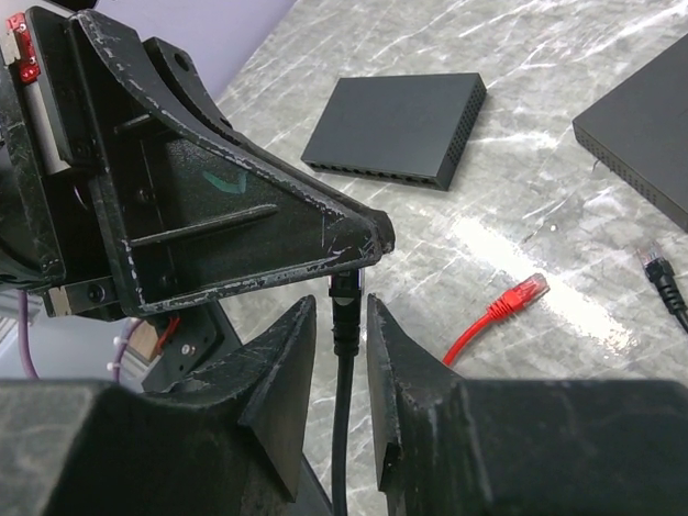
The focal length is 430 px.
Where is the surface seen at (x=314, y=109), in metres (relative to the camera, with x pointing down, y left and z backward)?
(-0.172, 0.033, -0.497)

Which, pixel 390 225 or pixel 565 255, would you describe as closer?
pixel 390 225

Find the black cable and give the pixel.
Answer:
(342, 433)

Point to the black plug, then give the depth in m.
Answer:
(345,301), 0.146 m

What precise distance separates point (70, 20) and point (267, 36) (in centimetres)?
55.0

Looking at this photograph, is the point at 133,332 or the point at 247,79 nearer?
the point at 133,332

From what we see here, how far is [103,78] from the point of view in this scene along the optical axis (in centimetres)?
14.2

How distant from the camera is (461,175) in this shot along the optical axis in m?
0.356

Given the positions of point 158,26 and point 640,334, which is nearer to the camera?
point 640,334

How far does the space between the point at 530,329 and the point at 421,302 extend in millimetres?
83

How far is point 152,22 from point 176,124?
22.42 inches

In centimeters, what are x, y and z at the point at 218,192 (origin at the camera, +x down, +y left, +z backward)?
(-2.2, 4.2, -14.5)

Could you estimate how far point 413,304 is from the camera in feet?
1.104

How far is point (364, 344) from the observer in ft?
1.144

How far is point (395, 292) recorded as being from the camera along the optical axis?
0.349 m

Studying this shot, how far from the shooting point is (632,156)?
0.261m

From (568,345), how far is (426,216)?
0.483 ft

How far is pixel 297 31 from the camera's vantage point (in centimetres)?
58.4

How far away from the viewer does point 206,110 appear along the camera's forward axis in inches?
6.40
